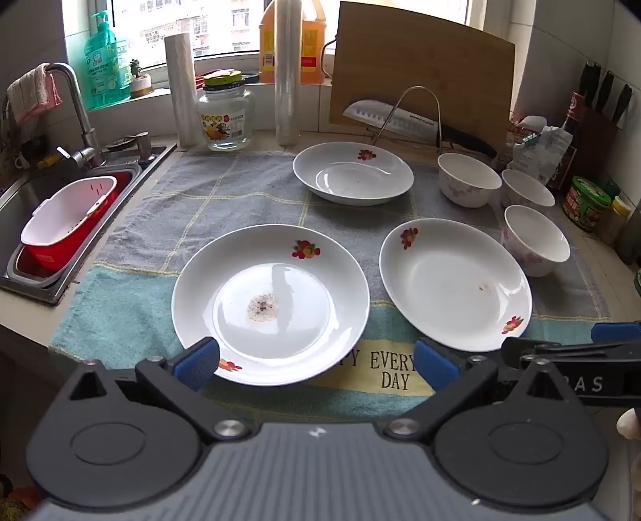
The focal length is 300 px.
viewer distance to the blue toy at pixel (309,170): Not in view.
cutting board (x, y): (420,68)
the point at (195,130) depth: 0.54m.
